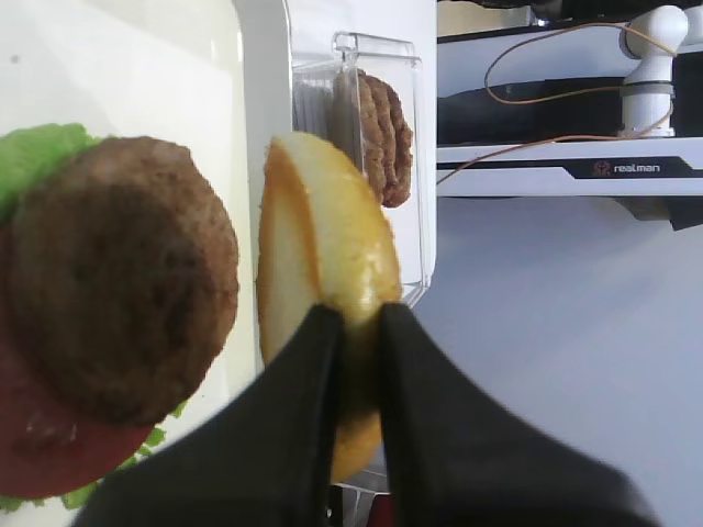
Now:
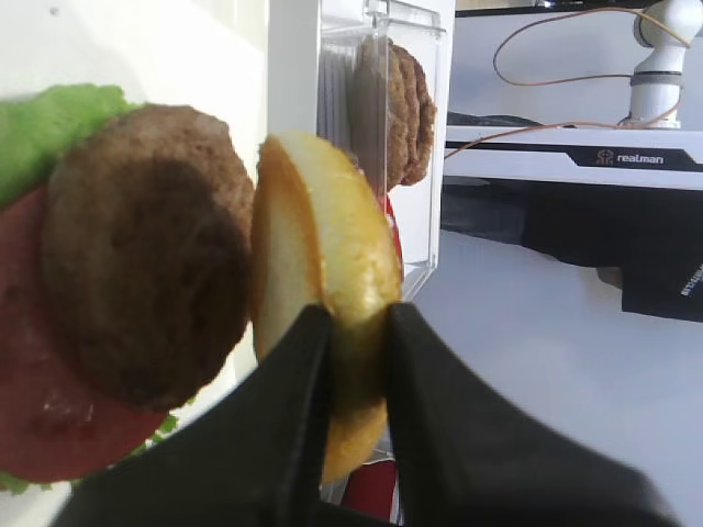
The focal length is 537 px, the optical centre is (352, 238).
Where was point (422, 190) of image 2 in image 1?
[409, 211]
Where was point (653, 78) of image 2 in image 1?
[642, 88]
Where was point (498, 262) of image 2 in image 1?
[506, 280]
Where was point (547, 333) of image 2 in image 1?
[561, 348]
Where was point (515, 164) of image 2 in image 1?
[513, 180]
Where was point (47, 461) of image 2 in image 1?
[31, 480]
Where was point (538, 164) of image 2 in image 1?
[536, 179]
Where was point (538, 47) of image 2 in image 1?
[528, 66]
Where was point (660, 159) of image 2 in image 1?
[657, 167]
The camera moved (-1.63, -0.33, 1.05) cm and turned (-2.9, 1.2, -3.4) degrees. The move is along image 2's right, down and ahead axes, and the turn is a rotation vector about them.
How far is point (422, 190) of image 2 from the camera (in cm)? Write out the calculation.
In image 1: (409, 211)
Lens distortion: small
With the camera's turn undone = (409, 211) rotated by (2.9, -1.2, 3.4) degrees = (400, 187)
Parallax in x = 400 - 422 = -22 px
Pixels from centre = 400 - 352 = 48 px
Depth = (focal length * move right - pixels from centre * move ahead) / parallax = (537 * (-1.63) - 48 * 1.05) / (-22) = (-875.31 - 50.4) / (-22) = -925.71 / (-22) = 42.1 cm
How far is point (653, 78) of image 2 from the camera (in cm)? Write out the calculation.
In image 1: (642, 88)
Lens distortion: small
With the camera's turn undone = (642, 88) rotated by (2.9, -1.2, 3.4) degrees = (641, 77)
Parallax in x = 641 - 653 = -12 px
Pixels from centre = 641 - 352 = 289 px
Depth = (focal length * move right - pixels from centre * move ahead) / parallax = (537 * (-1.63) - 289 * 1.05) / (-12) = (-875.31 - 303.45) / (-12) = -1178.76 / (-12) = 98.2 cm
